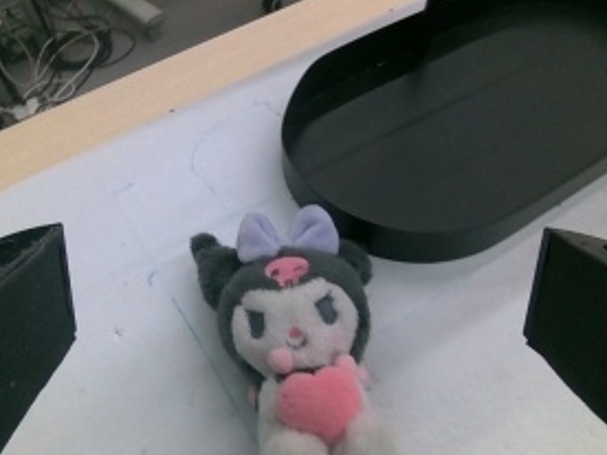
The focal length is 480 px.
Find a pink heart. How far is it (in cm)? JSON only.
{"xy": [319, 396], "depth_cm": 16.5}
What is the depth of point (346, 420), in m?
0.161
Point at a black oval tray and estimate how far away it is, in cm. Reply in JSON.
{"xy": [458, 117], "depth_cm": 31.0}
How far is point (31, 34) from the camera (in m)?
1.448
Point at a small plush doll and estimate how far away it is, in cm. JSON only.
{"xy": [280, 284], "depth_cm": 19.4}
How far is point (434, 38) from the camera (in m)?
0.355
